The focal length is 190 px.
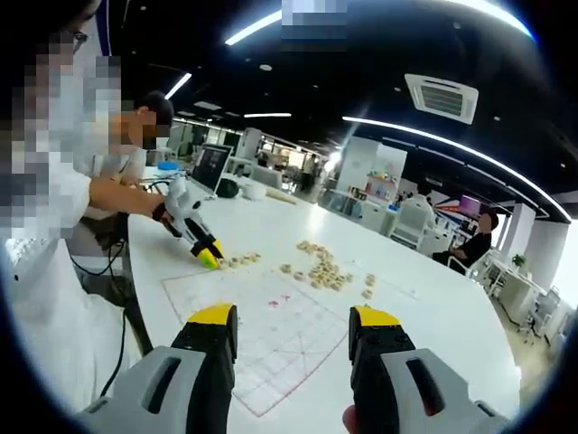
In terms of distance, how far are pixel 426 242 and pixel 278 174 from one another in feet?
8.41

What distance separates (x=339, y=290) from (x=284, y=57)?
338.1cm

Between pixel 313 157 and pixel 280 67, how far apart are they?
2.65m

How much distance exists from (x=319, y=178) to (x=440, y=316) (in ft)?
15.60

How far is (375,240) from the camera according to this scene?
95.5 centimetres

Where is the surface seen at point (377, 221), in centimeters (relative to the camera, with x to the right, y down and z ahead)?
(169.5, 2.6, 355.9)

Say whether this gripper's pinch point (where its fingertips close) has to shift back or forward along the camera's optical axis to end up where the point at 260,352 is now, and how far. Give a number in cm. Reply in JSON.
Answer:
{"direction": "forward", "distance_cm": 9.5}

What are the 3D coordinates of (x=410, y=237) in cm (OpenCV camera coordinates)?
(176.0, 24.9, 244.3)

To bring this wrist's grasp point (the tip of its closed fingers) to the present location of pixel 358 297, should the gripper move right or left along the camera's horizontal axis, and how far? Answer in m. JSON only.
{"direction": "right", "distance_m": 0.151}

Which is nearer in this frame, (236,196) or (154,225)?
(154,225)

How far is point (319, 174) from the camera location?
4.89 metres

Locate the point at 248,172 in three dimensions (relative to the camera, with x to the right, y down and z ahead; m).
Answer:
(-0.463, -0.509, 1.911)

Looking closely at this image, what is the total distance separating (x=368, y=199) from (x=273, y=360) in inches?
164.36

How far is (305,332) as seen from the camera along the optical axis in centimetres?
28.3

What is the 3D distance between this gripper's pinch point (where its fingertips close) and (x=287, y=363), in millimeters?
170

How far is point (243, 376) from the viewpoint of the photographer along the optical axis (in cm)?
17.5

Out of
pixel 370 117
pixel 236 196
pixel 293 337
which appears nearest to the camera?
pixel 293 337

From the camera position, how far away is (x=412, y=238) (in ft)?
8.00

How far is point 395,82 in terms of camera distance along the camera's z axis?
2.06 metres

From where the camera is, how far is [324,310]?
34.8 cm

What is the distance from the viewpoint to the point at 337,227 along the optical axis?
998 millimetres

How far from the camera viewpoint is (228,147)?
2.677 ft

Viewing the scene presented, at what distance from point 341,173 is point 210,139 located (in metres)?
3.89

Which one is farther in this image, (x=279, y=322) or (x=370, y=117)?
(x=370, y=117)

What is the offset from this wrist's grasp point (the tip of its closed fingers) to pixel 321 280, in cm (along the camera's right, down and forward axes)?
(6.2, 9.5, 32.8)

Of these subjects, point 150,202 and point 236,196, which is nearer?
point 150,202

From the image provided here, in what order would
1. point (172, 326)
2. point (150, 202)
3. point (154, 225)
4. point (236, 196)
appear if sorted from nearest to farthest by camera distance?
point (172, 326), point (150, 202), point (154, 225), point (236, 196)
